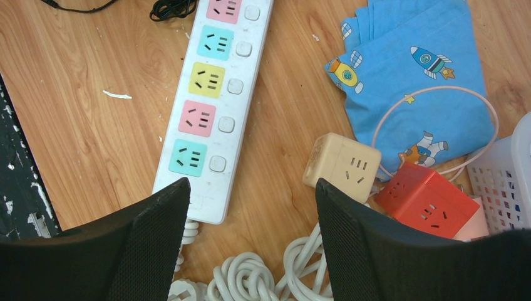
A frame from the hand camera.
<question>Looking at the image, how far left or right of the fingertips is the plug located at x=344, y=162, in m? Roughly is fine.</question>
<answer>Looks like 0.08m right.</answer>
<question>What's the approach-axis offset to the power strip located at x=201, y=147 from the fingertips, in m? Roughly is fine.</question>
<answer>About 0.10m, forward only.</answer>
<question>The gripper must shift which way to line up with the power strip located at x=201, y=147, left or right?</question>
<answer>Left for the power strip located at x=201, y=147.</answer>
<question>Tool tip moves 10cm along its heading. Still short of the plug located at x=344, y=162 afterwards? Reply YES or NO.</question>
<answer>NO</answer>
